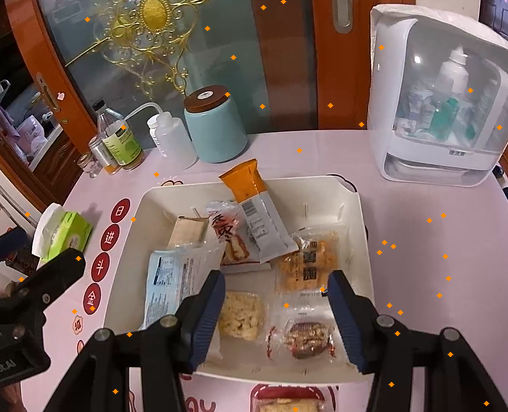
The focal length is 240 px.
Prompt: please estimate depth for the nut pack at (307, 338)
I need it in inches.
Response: The nut pack at (307, 338) has a depth from the camera of 9.2 inches.

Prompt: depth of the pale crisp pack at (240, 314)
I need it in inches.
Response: The scene depth at the pale crisp pack at (240, 314) is 10.5 inches.

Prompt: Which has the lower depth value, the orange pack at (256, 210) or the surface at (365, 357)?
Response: In the depth comparison of the orange pack at (256, 210) and the surface at (365, 357), the closer one is the surface at (365, 357).

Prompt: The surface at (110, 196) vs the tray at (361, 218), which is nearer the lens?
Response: Looking at the surface at (110, 196) and the tray at (361, 218), the camera sits closer to the tray at (361, 218).

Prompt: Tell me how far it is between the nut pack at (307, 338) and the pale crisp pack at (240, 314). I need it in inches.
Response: distance from the nut pack at (307, 338) to the pale crisp pack at (240, 314) is roughly 3.3 inches

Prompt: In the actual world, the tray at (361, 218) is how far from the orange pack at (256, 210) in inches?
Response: The segment joining the tray at (361, 218) and the orange pack at (256, 210) has a length of 5.0 inches.

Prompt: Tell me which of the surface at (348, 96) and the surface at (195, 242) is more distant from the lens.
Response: For the surface at (348, 96) versus the surface at (195, 242), the deeper object is the surface at (348, 96).

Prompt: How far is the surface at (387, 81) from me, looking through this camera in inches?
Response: As far as I can tell, the surface at (387, 81) is 10.0 inches from the camera.

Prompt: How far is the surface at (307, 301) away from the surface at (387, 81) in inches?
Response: The actual distance between the surface at (307, 301) and the surface at (387, 81) is close to 12.3 inches.

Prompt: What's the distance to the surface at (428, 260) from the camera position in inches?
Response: Along the camera's viewing axis, the surface at (428, 260) is 10.9 inches out.

